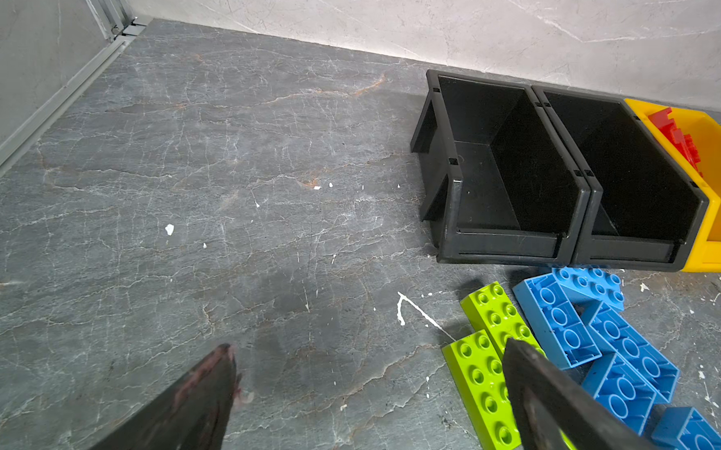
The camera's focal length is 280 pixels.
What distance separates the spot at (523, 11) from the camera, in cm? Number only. 40.5
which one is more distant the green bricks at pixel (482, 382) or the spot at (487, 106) spot at (487, 106)
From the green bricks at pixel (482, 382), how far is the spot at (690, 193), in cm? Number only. 25.2
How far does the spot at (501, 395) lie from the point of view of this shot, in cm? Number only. 18.9
